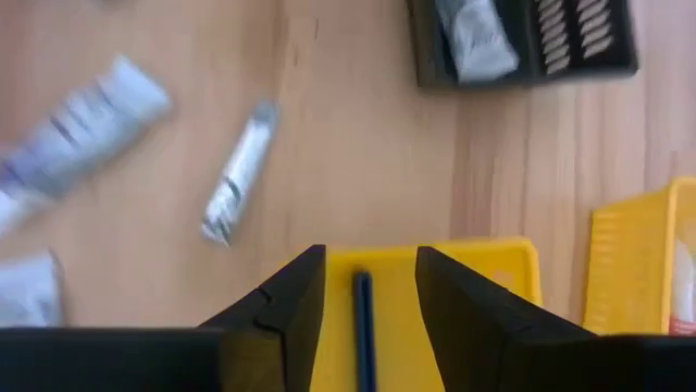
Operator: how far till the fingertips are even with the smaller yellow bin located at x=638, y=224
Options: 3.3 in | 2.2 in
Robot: 3.3 in
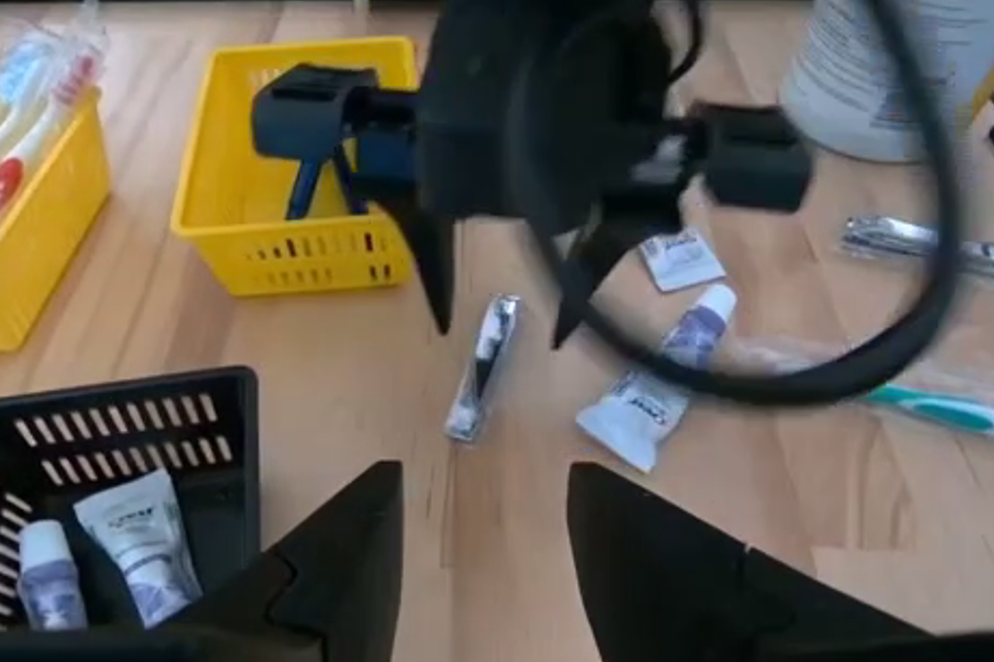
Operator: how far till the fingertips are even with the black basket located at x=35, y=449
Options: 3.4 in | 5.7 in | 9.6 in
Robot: 5.7 in
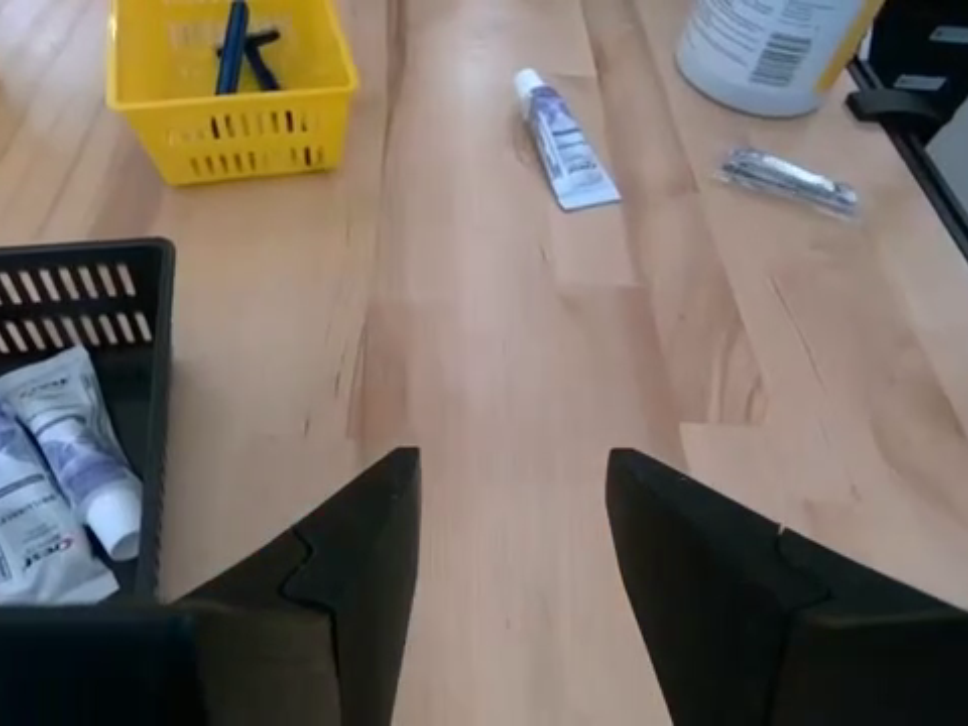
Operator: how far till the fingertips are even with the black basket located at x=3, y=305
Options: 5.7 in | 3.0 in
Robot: 5.7 in
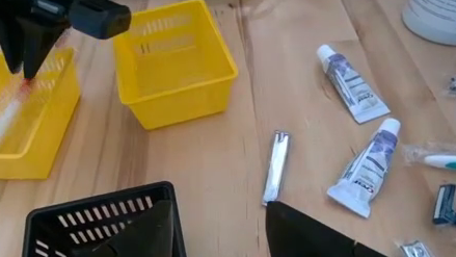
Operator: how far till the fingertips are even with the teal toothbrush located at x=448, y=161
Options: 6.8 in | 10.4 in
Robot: 6.8 in
